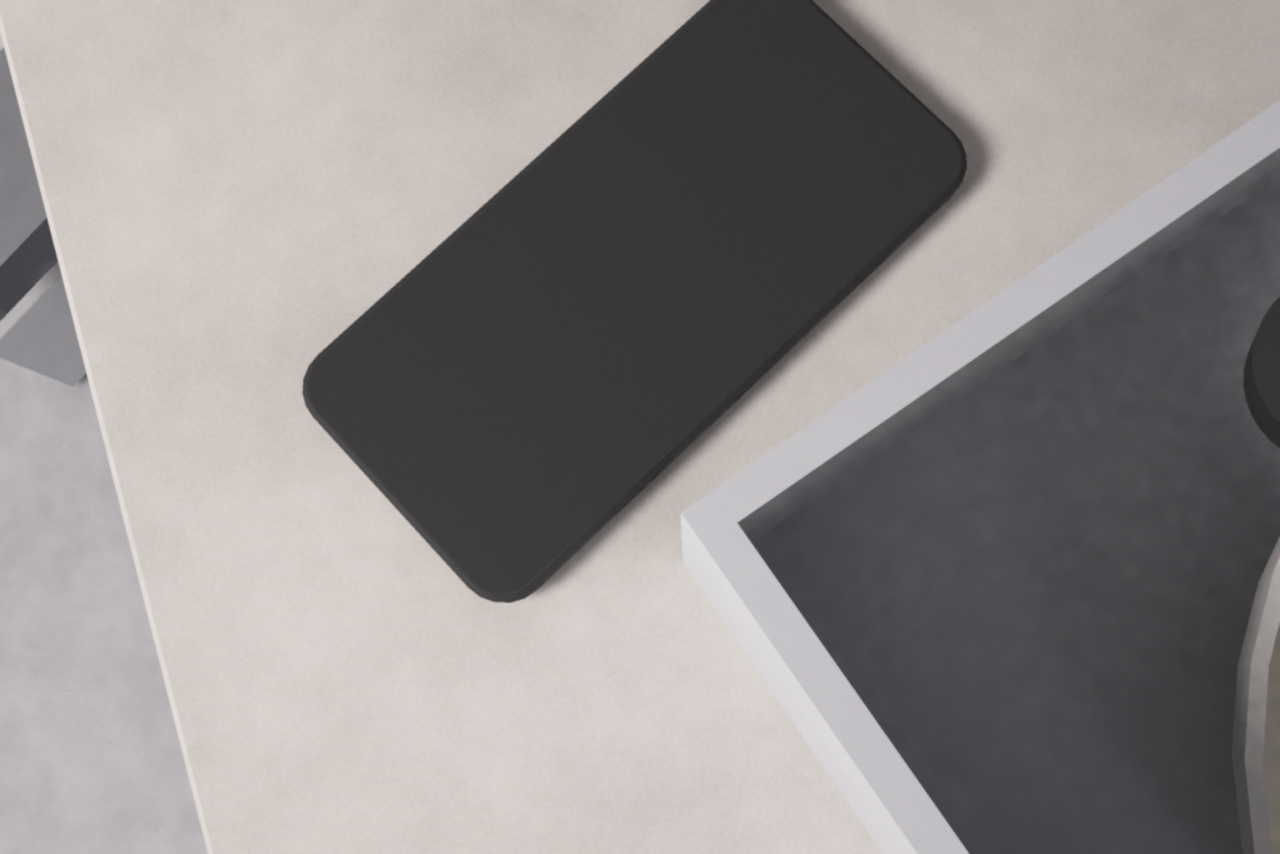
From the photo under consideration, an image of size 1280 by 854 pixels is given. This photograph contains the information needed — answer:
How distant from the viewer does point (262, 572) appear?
28.3cm

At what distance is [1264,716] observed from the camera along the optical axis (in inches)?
7.99

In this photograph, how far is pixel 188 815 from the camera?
1.157 m

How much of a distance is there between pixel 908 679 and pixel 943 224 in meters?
0.109

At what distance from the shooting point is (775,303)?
0.281 metres

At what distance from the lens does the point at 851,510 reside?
0.277m

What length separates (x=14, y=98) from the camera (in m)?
0.789

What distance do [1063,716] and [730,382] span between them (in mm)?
106

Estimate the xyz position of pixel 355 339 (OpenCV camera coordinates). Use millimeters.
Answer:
(-67, -21, 283)

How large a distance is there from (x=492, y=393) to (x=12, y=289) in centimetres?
114.6

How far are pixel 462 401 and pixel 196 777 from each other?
106mm

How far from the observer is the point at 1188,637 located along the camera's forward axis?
0.885ft

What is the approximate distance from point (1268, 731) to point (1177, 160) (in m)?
0.136

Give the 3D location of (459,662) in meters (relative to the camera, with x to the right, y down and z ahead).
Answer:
(-0.042, 0.055, 0.278)

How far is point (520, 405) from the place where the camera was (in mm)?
279

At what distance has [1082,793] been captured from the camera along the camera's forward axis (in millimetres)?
265

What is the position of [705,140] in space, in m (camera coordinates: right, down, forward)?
(0.016, -0.069, 0.288)

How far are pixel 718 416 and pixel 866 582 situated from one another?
0.051 meters
